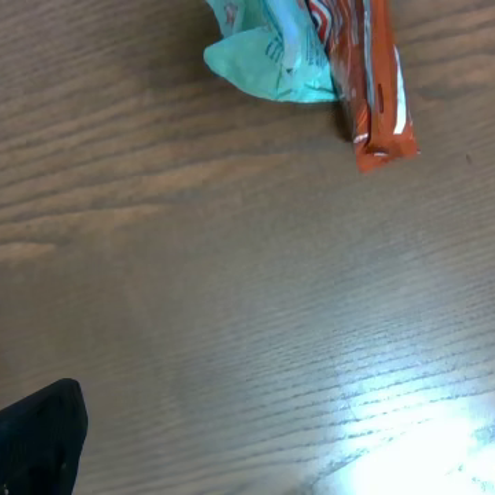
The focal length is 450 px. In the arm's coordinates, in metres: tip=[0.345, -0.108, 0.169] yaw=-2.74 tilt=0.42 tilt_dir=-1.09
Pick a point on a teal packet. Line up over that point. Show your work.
Teal packet: pixel (267, 57)
Where the gripper would land: (301, 293)
Error right in the picture ≈ -0.018 m
Error up in the picture ≈ 0.124 m
Picture right, in the arm's axes = (cos(yaw), sin(yaw)) = (cos(-2.74), sin(-2.74)) = (-0.920, -0.391)
Picture up, in the arm's axes = (-sin(yaw), cos(yaw)) = (0.391, -0.920)
Move = error right × picture right + error up × picture up = -0.018 × (-0.920, -0.391) + 0.124 × (0.391, -0.920) = (0.065, -0.107) m
Goal = tip + move = (0.345, -0.108) + (0.065, -0.107) = (0.410, -0.215) m
Distance to move = √(0.065² + (-0.107)²) = 0.125 m
Lined up before the move (within 0.02 m)? 0.125 ≥ 0.02, so no
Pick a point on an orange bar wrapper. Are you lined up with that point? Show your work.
Orange bar wrapper: pixel (355, 61)
Where the gripper would land: (301, 293)
Error right in the picture ≈ 0.028 m
Error up in the picture ≈ 0.126 m
Picture right, in the arm's axes = (cos(yaw), sin(yaw)) = (cos(-2.74), sin(-2.74)) = (-0.920, -0.391)
Picture up, in the arm's axes = (-sin(yaw), cos(yaw)) = (0.391, -0.920)
Move = error right × picture right + error up × picture up = 0.028 × (-0.920, -0.391) + 0.126 × (0.391, -0.920) = (0.024, -0.127) m
Goal = tip + move = (0.345, -0.108) + (0.024, -0.127) = (0.369, -0.235) m
Distance to move = √(0.024² + (-0.127)²) = 0.129 m
Lined up (within 0.02 m)? 0.129 ≥ 0.02, so no
